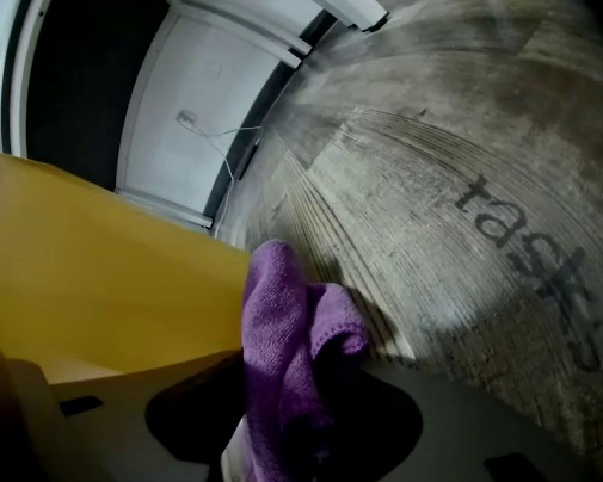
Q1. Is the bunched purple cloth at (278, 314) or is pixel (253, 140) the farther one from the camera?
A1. pixel (253, 140)

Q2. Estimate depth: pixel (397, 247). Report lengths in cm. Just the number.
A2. 10.2

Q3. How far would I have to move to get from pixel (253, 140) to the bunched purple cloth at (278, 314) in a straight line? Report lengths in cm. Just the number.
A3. 100.8

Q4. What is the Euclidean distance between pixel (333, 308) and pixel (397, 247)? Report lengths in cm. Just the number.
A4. 5.2

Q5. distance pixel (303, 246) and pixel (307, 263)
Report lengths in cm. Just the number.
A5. 2.2

